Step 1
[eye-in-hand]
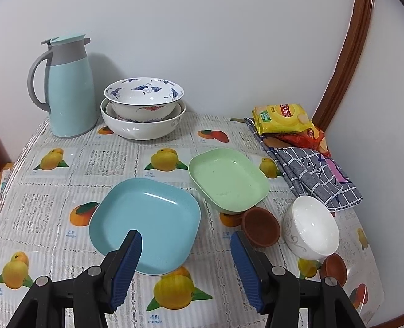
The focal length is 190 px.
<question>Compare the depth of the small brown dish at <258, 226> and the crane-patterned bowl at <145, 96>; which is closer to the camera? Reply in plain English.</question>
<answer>The small brown dish is in front.</answer>
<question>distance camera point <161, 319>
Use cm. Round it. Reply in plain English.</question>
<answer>17 centimeters or so.</answer>
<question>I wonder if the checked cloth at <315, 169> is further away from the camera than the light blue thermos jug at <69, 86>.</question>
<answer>Yes</answer>
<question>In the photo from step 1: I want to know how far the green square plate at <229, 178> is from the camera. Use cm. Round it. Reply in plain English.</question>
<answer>It's 38 centimeters away.</answer>
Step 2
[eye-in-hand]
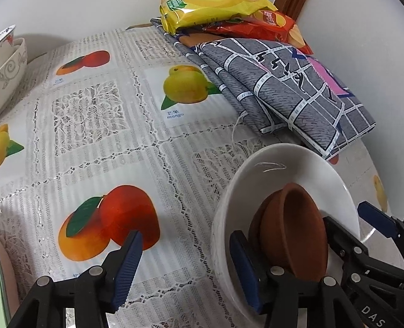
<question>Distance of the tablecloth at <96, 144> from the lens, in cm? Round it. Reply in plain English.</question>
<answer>That's 15 centimeters.</answer>
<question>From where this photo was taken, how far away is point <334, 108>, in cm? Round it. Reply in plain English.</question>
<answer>21 centimeters, roughly.</answer>
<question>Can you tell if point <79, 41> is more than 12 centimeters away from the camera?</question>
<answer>Yes</answer>
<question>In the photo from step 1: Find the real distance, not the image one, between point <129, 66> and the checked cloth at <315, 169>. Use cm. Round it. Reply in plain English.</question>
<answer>The distance is about 56 centimeters.</answer>
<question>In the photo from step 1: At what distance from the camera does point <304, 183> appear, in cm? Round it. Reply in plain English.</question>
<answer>About 37 centimeters from the camera.</answer>
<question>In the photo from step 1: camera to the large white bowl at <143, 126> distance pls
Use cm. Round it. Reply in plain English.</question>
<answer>I'd say 34 centimeters.</answer>
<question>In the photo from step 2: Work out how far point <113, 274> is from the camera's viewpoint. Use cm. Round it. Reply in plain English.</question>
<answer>Approximately 6 centimeters.</answer>
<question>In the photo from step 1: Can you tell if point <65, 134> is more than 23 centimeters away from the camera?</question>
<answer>Yes</answer>
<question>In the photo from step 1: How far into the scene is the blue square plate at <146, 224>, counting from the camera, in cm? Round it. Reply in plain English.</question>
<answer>The camera is 25 centimeters from the blue square plate at <146, 224>.</answer>
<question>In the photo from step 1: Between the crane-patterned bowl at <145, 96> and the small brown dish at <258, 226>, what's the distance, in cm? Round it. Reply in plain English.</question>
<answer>It comes to 41 centimeters.</answer>
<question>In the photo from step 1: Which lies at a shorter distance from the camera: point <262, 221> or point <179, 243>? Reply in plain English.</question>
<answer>Closer: point <179, 243></answer>
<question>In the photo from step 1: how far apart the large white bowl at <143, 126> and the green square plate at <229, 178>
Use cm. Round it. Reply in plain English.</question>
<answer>Estimated: 20 centimeters.</answer>
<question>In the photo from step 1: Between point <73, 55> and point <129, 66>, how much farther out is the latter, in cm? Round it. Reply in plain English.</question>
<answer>Just about 16 centimeters.</answer>
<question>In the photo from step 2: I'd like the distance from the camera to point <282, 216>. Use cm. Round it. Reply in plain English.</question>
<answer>Approximately 9 centimeters.</answer>
